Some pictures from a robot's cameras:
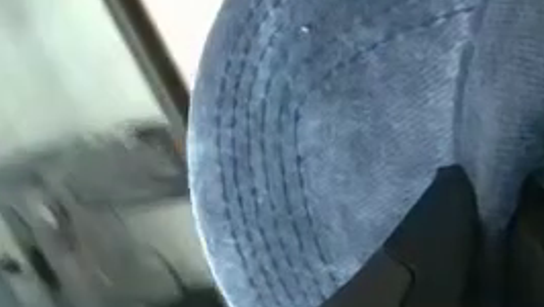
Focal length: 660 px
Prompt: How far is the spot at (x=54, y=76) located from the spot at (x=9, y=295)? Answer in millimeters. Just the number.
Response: 815

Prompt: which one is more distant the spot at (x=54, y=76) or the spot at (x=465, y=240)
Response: spot at (x=54, y=76)

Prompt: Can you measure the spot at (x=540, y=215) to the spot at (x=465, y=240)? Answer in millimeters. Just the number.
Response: 12

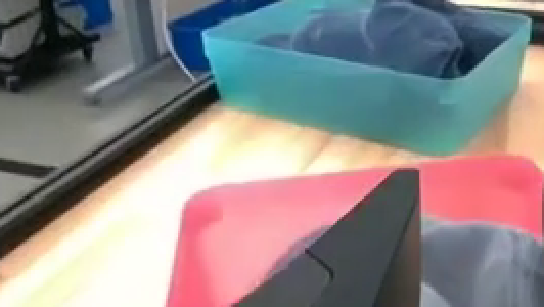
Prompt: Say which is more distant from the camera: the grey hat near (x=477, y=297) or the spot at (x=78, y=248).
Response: spot at (x=78, y=248)

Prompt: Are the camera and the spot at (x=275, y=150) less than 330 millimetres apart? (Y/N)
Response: N

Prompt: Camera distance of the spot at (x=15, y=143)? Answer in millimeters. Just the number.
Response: 2653

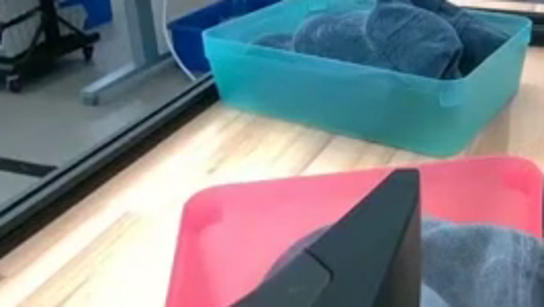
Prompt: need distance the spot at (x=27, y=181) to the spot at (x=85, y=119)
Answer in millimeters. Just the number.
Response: 466

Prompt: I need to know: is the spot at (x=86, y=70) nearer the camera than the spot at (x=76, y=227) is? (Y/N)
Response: N

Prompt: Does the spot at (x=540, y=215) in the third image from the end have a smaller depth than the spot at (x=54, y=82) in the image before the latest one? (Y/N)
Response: Y

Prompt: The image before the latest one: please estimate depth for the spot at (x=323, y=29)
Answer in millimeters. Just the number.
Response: 585

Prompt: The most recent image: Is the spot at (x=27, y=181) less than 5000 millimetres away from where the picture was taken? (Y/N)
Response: Y

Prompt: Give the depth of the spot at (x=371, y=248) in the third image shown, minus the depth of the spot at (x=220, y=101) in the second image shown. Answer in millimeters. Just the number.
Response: -565

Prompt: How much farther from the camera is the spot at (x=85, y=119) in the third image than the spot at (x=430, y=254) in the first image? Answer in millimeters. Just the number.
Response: 2708

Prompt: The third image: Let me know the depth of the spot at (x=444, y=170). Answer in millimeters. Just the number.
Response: 366

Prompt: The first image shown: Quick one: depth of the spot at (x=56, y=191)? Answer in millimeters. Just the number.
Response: 3165

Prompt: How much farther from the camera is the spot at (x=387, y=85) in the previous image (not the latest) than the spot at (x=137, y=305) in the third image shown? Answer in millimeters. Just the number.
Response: 112

